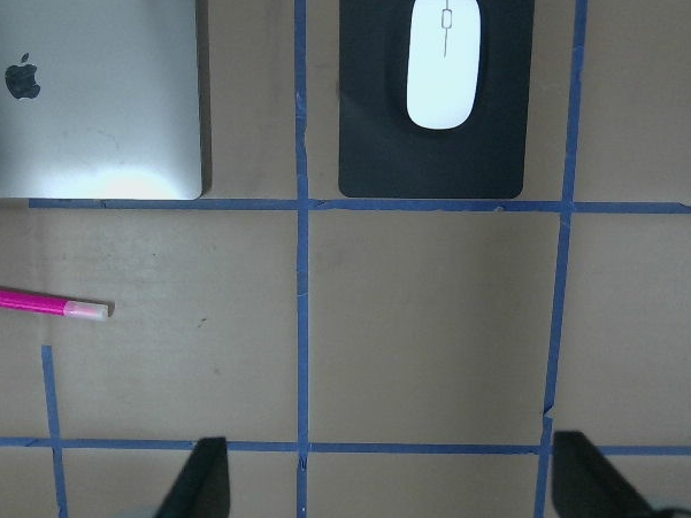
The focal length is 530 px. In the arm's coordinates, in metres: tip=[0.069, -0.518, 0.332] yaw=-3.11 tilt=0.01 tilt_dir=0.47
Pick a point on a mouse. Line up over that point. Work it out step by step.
Mouse: pixel (444, 59)
Going straight down, the gripper lands at: (366, 273)
Offset right in the picture ≈ 0.068 m
Offset up in the picture ≈ 0.183 m
Picture right, in the arm's axes = (cos(yaw), sin(yaw)) = (cos(-3.11), sin(-3.11)) = (-1.000, -0.032)
Picture up, in the arm's axes = (-sin(yaw), cos(yaw)) = (0.032, -1.000)
Move = offset right * picture right + offset up * picture up = 0.068 * (-1.000, -0.032) + 0.183 * (0.032, -1.000) = (-0.062, -0.185) m
Goal = tip + move = (0.069, -0.518) + (-0.062, -0.185) = (0.007, -0.703) m
Distance to move = sqrt((-0.062)^2 + (-0.185)^2) = 0.195 m
Lined up before the move (within 0.02 m)? 0.195 >= 0.02, so no
